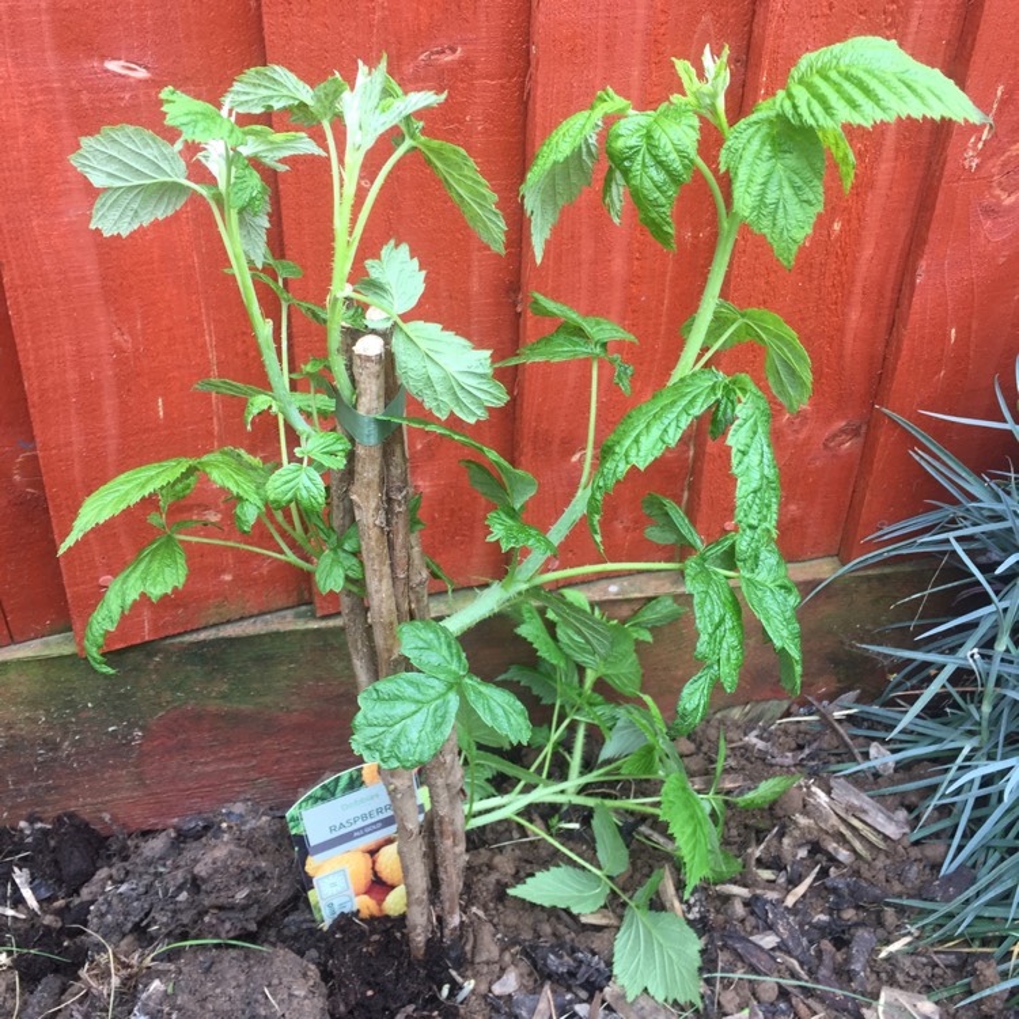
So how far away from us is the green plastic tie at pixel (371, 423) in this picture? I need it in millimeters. Estimated at 1062mm.
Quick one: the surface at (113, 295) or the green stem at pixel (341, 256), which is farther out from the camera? I'd go with the surface at (113, 295).
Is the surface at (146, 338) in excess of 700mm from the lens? Yes
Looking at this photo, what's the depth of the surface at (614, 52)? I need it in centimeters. It's roughly 122.3cm from the lens.
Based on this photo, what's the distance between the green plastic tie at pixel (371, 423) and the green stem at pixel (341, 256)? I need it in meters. Looks like 0.126m.
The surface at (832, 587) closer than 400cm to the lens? Yes
